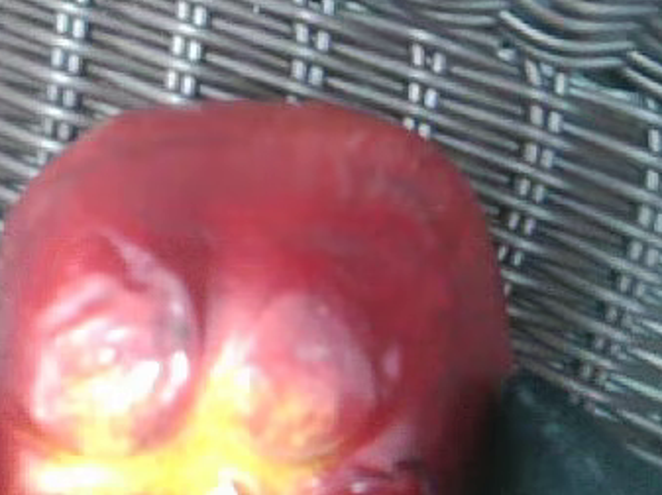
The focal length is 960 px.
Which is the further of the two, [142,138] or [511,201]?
[511,201]

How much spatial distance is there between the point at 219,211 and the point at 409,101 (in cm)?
6.5

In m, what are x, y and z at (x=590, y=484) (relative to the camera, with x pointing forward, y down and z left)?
(0.095, 0.023, -0.025)

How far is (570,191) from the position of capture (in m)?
0.16

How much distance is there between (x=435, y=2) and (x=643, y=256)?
5.4cm

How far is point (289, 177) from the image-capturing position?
4.07 inches

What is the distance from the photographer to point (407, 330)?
0.321 ft

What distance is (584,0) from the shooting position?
13.4cm

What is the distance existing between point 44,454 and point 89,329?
1.4 centimetres

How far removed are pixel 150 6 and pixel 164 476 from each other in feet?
0.28

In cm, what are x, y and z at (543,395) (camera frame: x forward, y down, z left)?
(11.5, 1.7, -2.5)

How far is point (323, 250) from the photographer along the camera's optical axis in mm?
96

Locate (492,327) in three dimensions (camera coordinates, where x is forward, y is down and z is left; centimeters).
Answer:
(11.6, 0.9, -1.9)

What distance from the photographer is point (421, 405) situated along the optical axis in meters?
0.10

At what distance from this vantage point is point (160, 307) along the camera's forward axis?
0.09 metres

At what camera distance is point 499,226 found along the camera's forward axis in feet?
0.52

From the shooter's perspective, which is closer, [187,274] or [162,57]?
[187,274]

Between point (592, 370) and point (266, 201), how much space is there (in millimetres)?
85

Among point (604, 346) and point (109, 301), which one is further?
point (604, 346)

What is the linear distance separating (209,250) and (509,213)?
77 millimetres

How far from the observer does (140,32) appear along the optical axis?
6.03 inches
